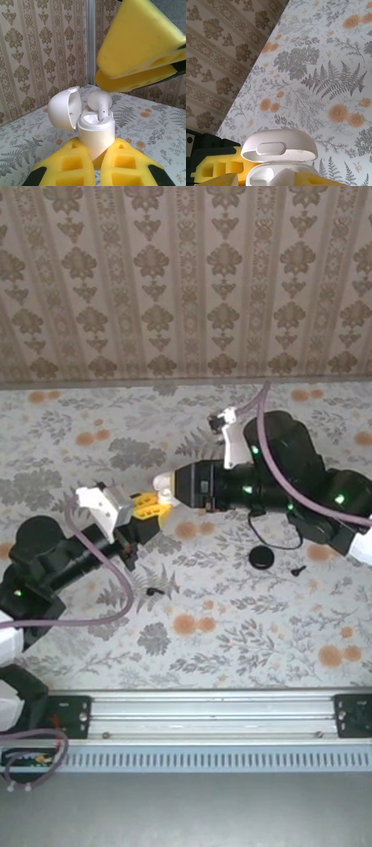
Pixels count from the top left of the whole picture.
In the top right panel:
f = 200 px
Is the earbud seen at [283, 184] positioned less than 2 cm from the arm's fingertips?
Yep.
